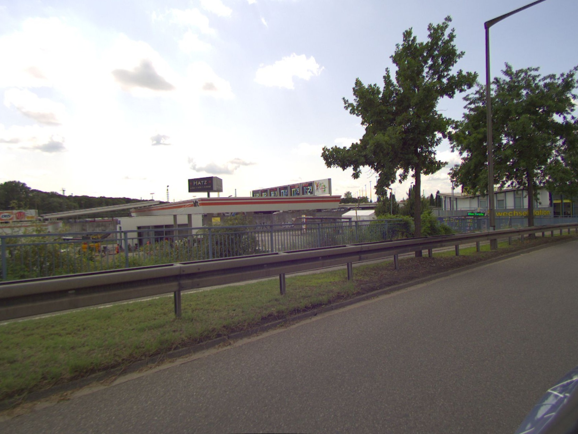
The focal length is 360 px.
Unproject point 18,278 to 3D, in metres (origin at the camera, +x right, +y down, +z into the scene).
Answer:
(-5.09, 1.12, 6.52)

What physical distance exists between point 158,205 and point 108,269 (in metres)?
22.1

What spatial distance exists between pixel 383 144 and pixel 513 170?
42.7ft

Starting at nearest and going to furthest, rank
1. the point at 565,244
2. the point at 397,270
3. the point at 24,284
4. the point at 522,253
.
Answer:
the point at 24,284 → the point at 397,270 → the point at 522,253 → the point at 565,244

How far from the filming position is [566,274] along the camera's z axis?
9047 mm

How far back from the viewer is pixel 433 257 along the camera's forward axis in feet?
34.1

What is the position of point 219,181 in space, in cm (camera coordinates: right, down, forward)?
(-632, -310, 3226)

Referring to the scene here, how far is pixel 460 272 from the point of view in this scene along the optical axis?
9151mm

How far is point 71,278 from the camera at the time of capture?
6932mm

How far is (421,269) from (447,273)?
0.67 metres

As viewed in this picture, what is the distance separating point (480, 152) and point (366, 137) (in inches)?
506

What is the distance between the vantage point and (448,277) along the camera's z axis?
837cm

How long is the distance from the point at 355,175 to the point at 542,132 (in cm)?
1382

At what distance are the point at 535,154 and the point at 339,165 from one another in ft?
43.3

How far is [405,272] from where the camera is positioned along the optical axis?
321 inches

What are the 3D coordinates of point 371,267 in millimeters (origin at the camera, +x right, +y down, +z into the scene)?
(2101, 1245, 9354)

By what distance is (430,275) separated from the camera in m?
8.24

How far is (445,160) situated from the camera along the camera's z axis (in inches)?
450

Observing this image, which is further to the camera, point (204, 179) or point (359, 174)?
point (204, 179)

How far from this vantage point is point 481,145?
65.1ft

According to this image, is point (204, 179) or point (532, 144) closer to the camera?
point (532, 144)

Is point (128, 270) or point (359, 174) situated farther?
point (359, 174)

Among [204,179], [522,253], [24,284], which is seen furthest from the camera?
[204,179]
